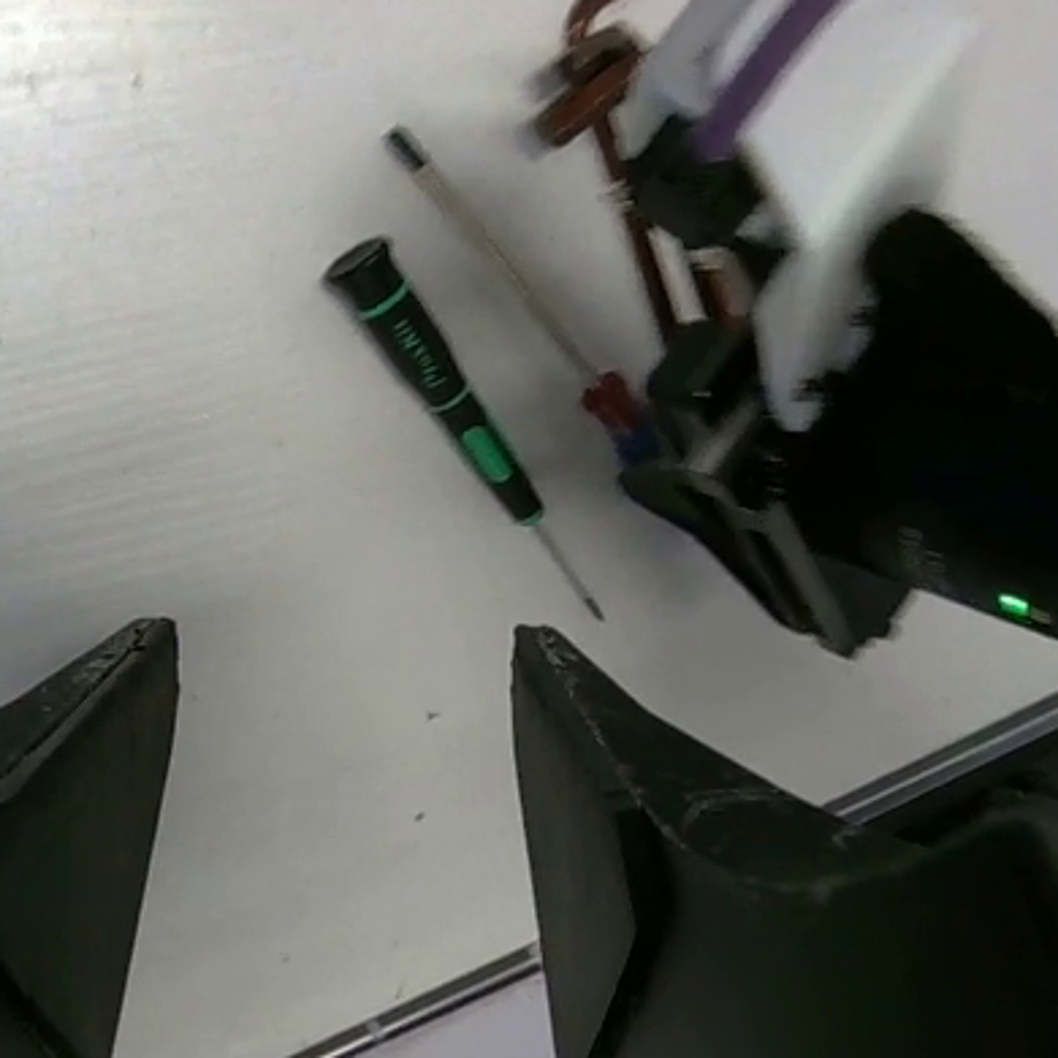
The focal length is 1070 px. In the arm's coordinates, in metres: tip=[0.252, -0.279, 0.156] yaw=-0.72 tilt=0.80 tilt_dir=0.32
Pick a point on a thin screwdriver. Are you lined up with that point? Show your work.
Thin screwdriver: at (364, 275)
Where the gripper would land, going straight down: (107, 486)
Gap right in the image ≈ 0.065 m
Gap up in the image ≈ 0.053 m
Image right, in the arm's axes = (cos(yaw), sin(yaw)) = (cos(-0.72), sin(-0.72)) = (0.752, -0.659)
Image up, in the arm's axes = (-sin(yaw), cos(yaw)) = (0.659, 0.752)
Move = gap right · image right + gap up · image up = 0.065 · (0.752, -0.659) + 0.053 · (0.659, 0.752) = (0.084, -0.003) m
Goal = tip + move = (0.252, -0.279) + (0.084, -0.003) = (0.336, -0.282) m
Distance to move = √(0.084² + (-0.003)²) = 0.084 m
Lined up (within 0.02 m)? 0.084 ≥ 0.02, so no
